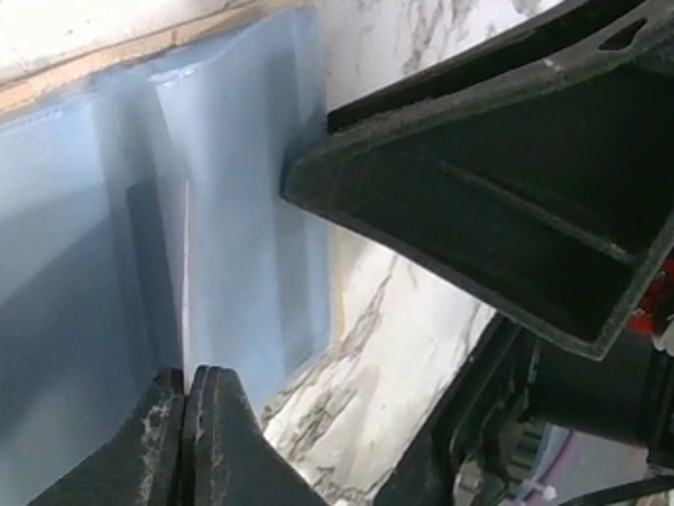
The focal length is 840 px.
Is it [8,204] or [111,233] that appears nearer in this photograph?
[8,204]

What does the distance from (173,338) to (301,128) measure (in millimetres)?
62

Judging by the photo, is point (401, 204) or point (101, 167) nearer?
point (101, 167)

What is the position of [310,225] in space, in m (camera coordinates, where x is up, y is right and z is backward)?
(0.007, -0.007, -0.220)

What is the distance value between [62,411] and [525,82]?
0.369ft

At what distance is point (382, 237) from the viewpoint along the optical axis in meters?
0.201

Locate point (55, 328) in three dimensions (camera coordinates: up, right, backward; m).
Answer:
(-0.014, -0.054, -0.155)

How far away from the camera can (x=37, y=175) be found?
5.80 inches

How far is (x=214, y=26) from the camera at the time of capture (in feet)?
0.625

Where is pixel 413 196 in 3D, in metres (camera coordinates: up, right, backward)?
(0.013, 0.017, -0.193)

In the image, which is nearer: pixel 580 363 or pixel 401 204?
pixel 401 204

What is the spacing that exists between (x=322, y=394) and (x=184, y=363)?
0.327 feet

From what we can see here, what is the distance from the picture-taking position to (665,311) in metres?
0.185

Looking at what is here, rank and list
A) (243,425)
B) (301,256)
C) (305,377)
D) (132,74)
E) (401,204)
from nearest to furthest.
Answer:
(243,425) < (132,74) < (401,204) < (301,256) < (305,377)

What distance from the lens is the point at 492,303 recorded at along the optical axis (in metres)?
0.193

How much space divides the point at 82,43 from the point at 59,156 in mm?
25

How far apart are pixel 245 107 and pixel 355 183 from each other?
1.22 inches

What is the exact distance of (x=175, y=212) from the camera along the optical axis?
16.9cm

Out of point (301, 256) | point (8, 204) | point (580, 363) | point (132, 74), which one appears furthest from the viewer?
point (580, 363)

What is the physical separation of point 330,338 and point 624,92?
0.125m

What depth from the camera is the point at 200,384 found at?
0.422 feet

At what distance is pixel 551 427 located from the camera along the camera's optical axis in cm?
46.8

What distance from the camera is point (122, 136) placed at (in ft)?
0.537
